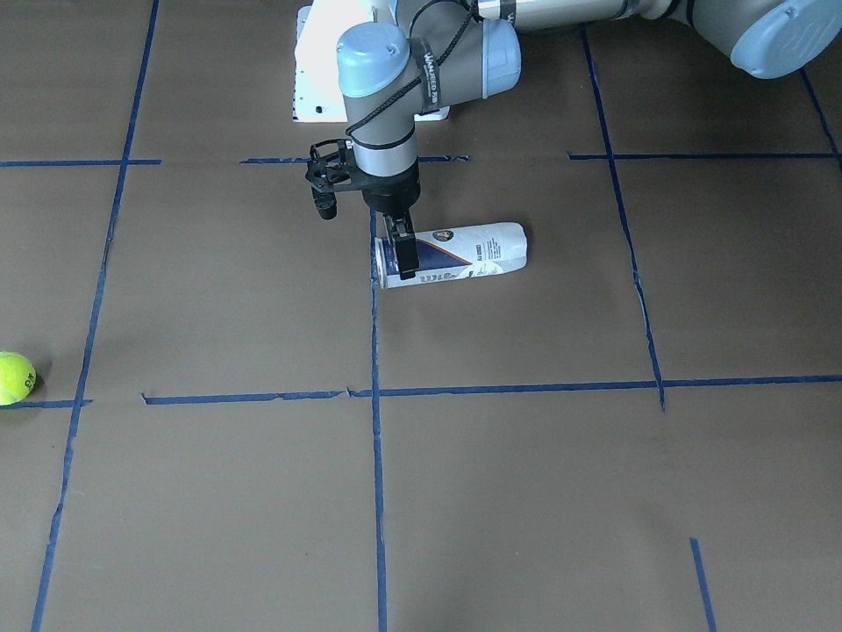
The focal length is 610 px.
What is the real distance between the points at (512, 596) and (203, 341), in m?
0.530
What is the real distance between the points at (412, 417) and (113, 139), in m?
0.666
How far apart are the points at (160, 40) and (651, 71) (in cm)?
88.8
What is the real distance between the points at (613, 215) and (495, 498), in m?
0.492
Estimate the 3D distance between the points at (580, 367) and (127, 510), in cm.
62.6
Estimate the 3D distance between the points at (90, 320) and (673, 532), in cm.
83.7
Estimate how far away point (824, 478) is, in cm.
81.2
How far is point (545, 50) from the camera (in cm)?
111.6
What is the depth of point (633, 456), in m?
0.814
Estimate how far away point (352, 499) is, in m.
0.778
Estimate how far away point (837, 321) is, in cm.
91.4
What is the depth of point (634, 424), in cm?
83.6
